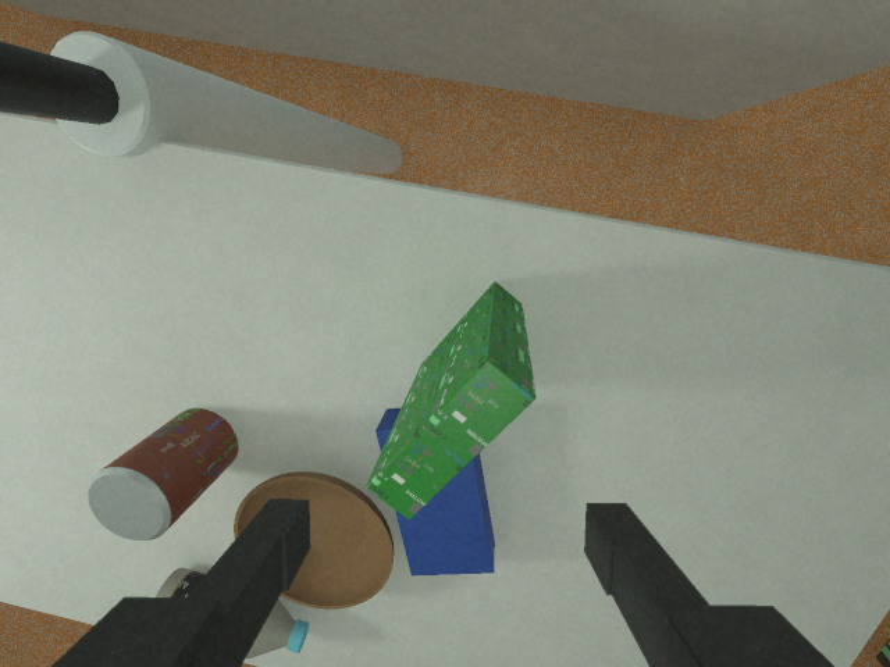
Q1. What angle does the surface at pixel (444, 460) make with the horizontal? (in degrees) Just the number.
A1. 0

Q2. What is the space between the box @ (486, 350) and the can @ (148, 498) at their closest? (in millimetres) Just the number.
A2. 213

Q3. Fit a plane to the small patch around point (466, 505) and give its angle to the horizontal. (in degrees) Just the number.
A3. 0

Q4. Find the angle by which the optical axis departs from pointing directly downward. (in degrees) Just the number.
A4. 20

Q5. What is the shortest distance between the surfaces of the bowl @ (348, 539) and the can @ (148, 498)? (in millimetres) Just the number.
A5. 33

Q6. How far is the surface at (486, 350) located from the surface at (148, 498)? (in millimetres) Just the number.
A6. 321

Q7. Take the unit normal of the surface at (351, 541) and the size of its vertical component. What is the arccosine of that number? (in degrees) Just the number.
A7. 0

